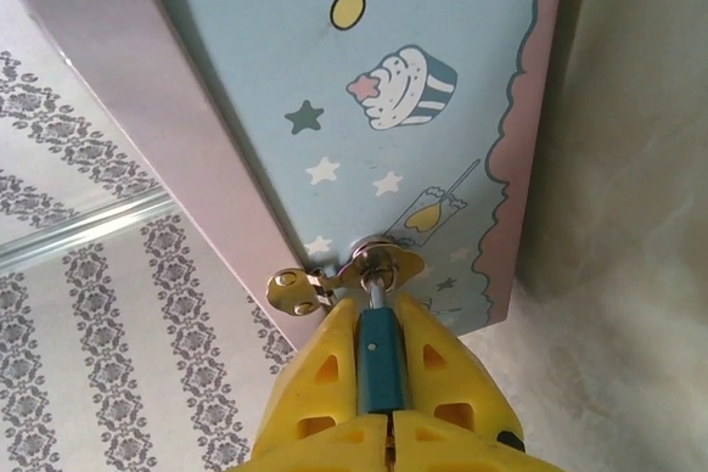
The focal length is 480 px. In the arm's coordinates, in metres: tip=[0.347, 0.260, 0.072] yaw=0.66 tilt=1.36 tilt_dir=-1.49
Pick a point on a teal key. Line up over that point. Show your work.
Teal key: at (380, 369)
Going straight down, the gripper lands at: (673, 317)
Error right in the image ~ -0.012 m
Error up in the image ~ 0.001 m
Image right, in the arm's axes = (cos(yaw), sin(yaw)) = (cos(0.66), sin(0.66)) = (0.790, 0.613)
Image up, in the arm's axes = (-sin(yaw), cos(yaw)) = (-0.613, 0.790)
Move = error right * image right + error up * image up = -0.012 * (0.790, 0.613) + 0.001 * (-0.613, 0.790) = (-0.010, -0.007) m
New position = tip + move = (0.347, 0.260) + (-0.010, -0.007) = (0.337, 0.253) m
Length of the move = sqrt((-0.010)**2 + (-0.007)**2) = 0.012 m
Lined up already (within 0.02 m)? 0.012 < 0.02, so yes
